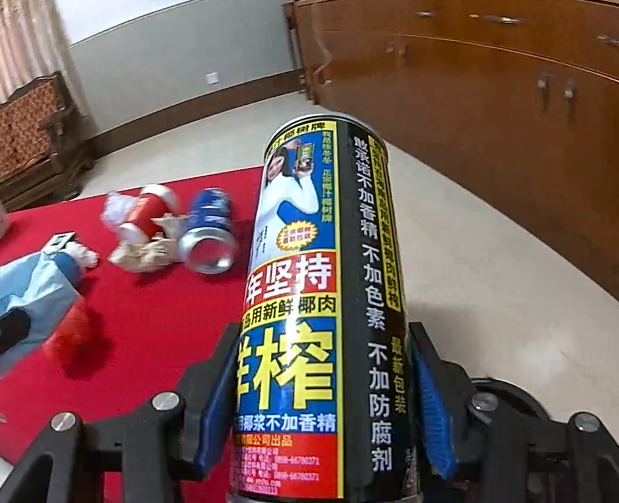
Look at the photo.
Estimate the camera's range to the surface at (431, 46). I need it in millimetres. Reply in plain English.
Measured from the camera, the surface at (431, 46) is 1075 millimetres away.
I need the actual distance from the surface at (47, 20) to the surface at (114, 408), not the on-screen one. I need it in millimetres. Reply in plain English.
The estimated distance from the surface at (114, 408) to the surface at (47, 20) is 2934 millimetres.
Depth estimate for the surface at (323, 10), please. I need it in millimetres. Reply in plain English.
The image puts the surface at (323, 10) at a depth of 1670 millimetres.
